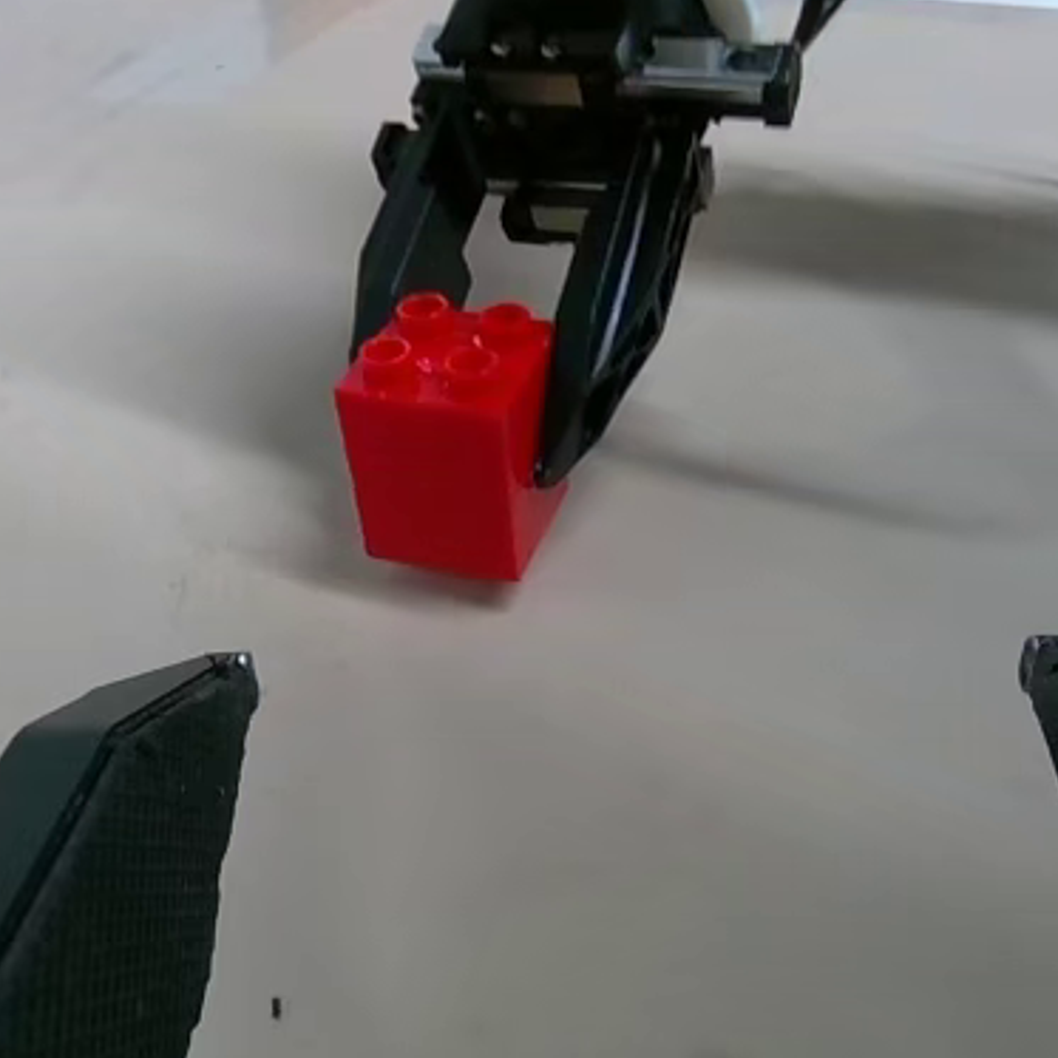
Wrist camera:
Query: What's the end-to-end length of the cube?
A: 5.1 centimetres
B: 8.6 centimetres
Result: A
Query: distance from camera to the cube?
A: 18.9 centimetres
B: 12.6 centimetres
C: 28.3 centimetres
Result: A
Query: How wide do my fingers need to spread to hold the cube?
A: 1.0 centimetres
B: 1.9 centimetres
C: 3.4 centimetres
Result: C
